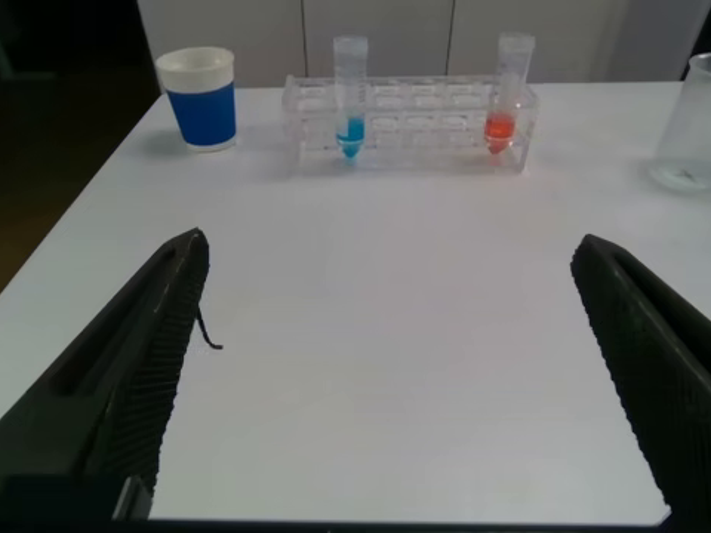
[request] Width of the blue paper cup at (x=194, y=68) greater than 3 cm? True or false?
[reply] true
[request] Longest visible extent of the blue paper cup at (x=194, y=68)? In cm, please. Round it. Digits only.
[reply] 11
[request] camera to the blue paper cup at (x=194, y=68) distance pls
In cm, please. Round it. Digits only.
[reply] 51
